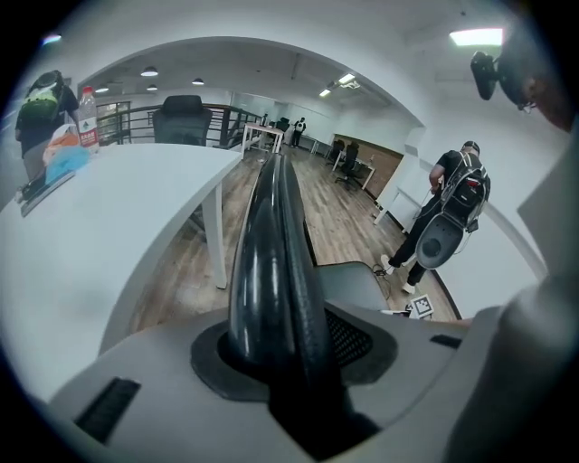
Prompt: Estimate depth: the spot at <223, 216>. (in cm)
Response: Maybe 125.7 centimeters.

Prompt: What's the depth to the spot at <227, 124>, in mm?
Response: About 1866 millimeters from the camera.

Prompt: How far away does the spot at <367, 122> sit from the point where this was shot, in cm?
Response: Its depth is about 374.2 centimeters.

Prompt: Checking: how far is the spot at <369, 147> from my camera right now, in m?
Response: 3.745 meters, roughly.

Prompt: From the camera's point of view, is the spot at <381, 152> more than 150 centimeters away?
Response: Yes.

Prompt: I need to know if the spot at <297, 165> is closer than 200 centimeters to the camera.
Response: No.

